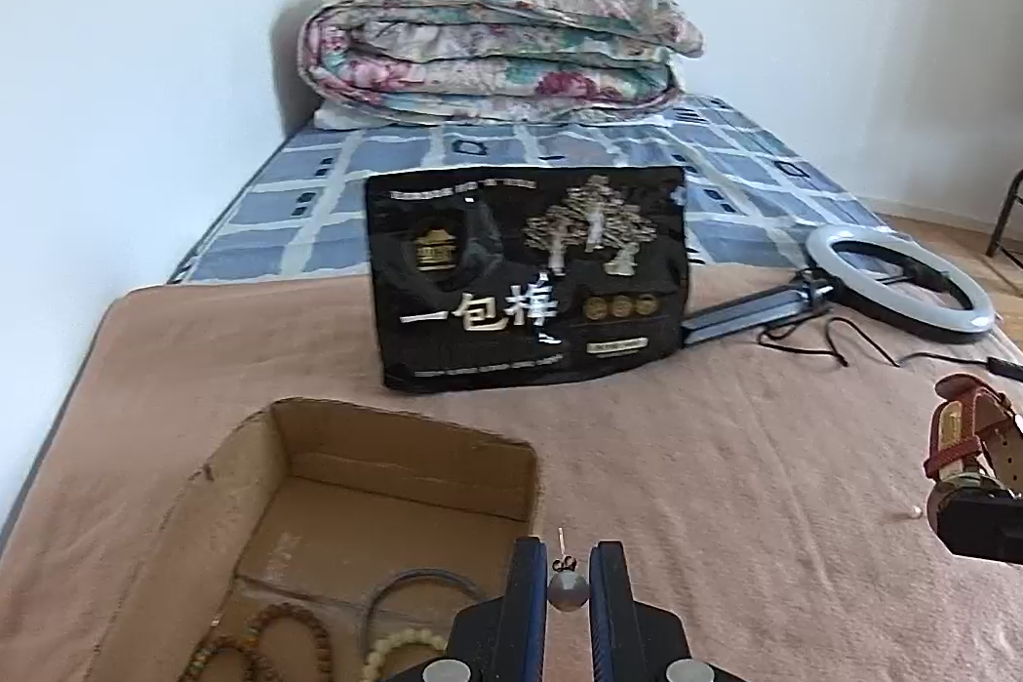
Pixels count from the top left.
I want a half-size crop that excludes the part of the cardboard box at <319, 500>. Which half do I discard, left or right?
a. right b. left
b.

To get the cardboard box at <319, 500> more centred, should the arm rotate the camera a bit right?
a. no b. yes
a.

